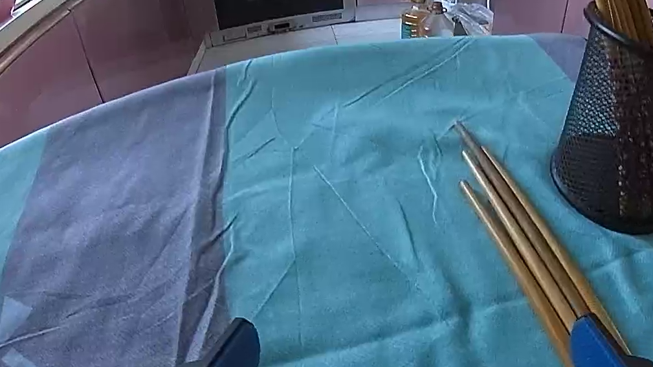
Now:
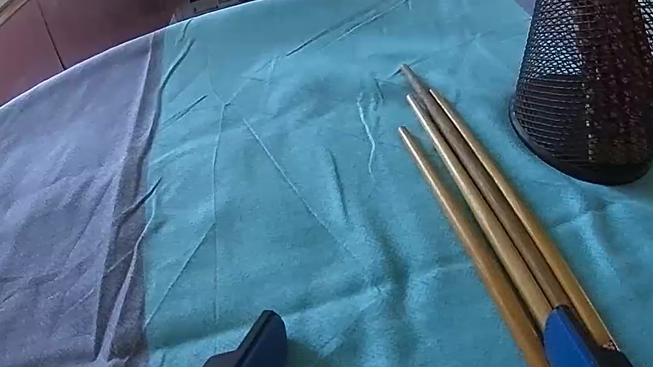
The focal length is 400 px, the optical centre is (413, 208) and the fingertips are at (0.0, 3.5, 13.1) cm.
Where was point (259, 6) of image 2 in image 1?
[316, 54]
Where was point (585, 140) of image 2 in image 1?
[617, 196]
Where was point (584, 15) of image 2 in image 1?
[620, 87]
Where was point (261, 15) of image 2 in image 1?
[319, 64]
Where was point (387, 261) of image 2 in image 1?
[453, 298]
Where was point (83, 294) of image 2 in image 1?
[161, 318]
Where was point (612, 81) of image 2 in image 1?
[641, 144]
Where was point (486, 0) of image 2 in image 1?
[528, 59]
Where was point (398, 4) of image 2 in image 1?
[448, 60]
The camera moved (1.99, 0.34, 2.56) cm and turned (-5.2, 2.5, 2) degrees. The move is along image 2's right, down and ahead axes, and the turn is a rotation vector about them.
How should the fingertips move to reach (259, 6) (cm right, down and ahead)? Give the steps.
Same point in image 1: (316, 54)
Lens distortion: too large to triangulate
Depth ≈ 24.5 cm
Right of the camera ≈ -11.0 cm
Down from the camera ≈ -14.5 cm
Offset = (right, down, depth) - fingertips = (-11.0, -14.5, 24.5) - (0.0, 3.5, 13.1) = (-11.0, -18.0, 11.4) cm
Is that point where the fingertips would close? no
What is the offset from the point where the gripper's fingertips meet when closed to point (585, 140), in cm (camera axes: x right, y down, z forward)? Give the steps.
Same point in image 1: (617, 196)
Lens distortion: too large to triangulate
Depth ≈ 16.2 cm
Right of the camera ≈ 7.5 cm
Down from the camera ≈ -3.0 cm
Offset = (right, down, depth) - fingertips = (7.5, -3.0, 16.2) - (0.0, 3.5, 13.1) = (7.5, -6.5, 3.1) cm
Is that point where the fingertips would close? no
